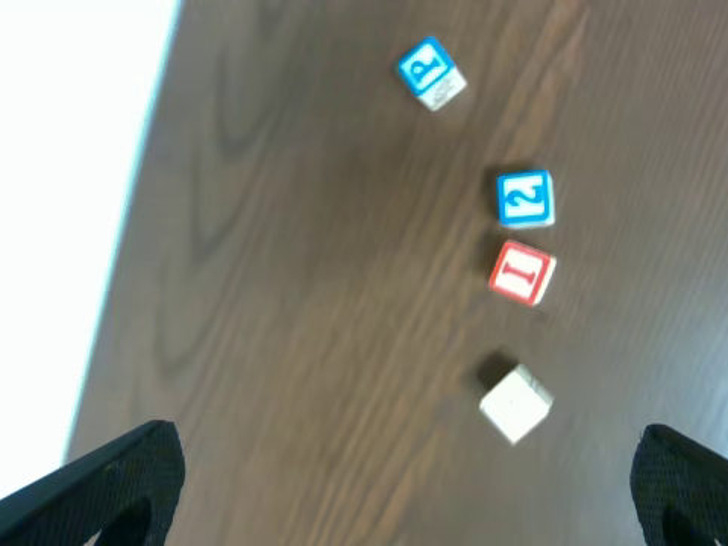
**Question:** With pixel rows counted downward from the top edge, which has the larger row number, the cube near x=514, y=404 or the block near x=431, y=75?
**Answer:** the cube

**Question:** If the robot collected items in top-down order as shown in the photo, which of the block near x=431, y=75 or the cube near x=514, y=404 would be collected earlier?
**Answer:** the block

